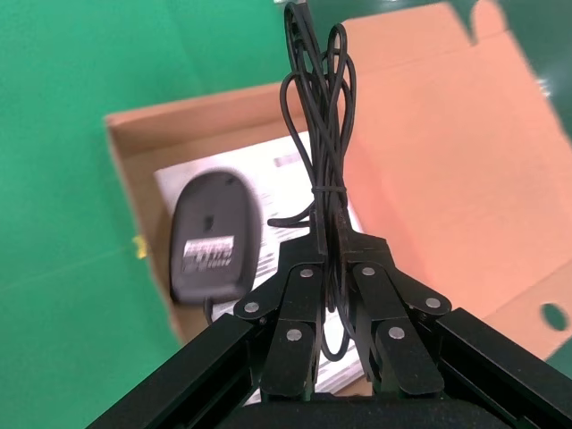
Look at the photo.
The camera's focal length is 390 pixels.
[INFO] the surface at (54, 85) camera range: 30.0 centimeters
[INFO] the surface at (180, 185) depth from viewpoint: 29.6 centimeters
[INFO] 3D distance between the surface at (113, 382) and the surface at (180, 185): 14.0 centimeters
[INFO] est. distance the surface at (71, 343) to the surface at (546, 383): 26.0 centimeters
